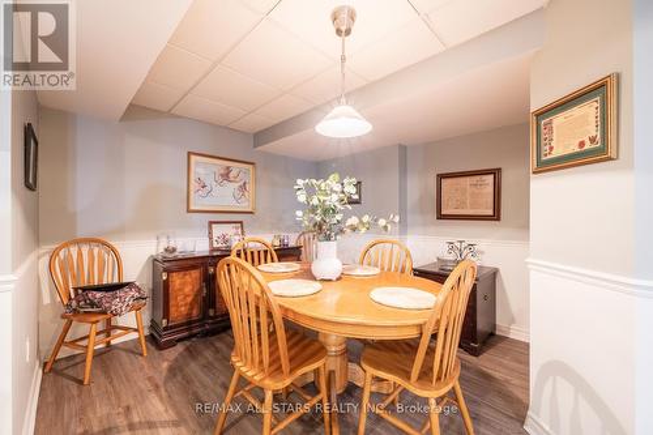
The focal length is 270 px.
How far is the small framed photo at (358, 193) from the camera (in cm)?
378.5
